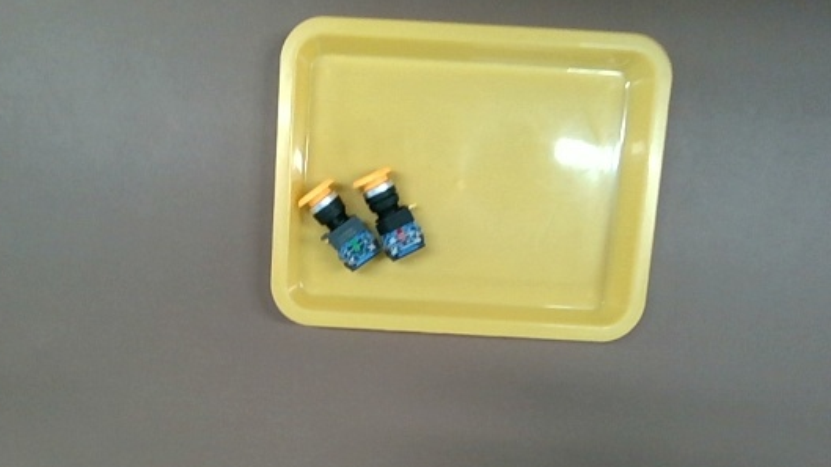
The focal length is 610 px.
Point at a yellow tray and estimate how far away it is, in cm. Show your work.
Location: (611, 321)
Opposite edges: (275, 169), (658, 190)
Span in pixels = √((658 - 275)² + (190 - 169)²) = 384 px
True span ≈ 34.0 cm
Depth = focal length · true span / span in pixels = 610 · 34.0 / 384 = 54.0 cm
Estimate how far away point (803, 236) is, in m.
0.555
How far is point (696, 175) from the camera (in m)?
0.550
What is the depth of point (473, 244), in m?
0.564
